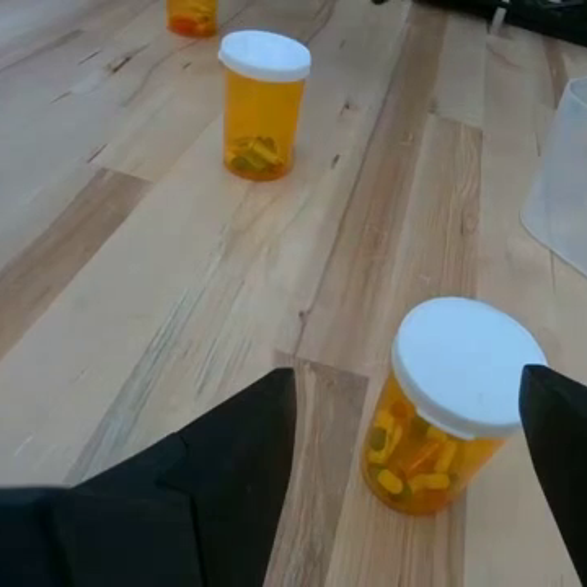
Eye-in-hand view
longest side of the pill bottle at <447, 418>: 8 cm
gripper opening for the pill bottle at <447, 418>: 4 cm
camera range to the pill bottle at <447, 418>: 14 cm
